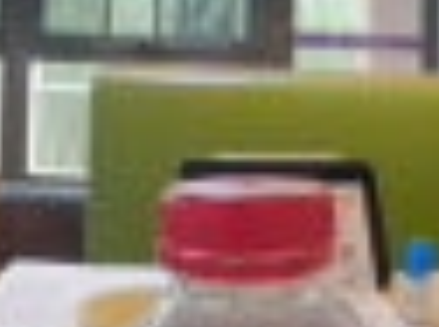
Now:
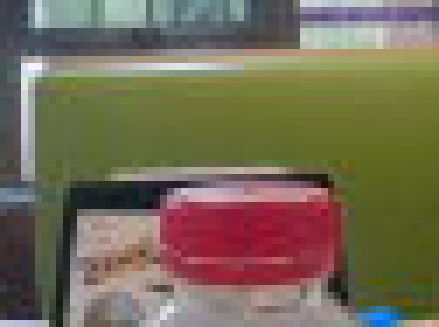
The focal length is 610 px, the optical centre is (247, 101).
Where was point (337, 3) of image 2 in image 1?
[330, 29]
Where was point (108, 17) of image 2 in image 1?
[116, 26]
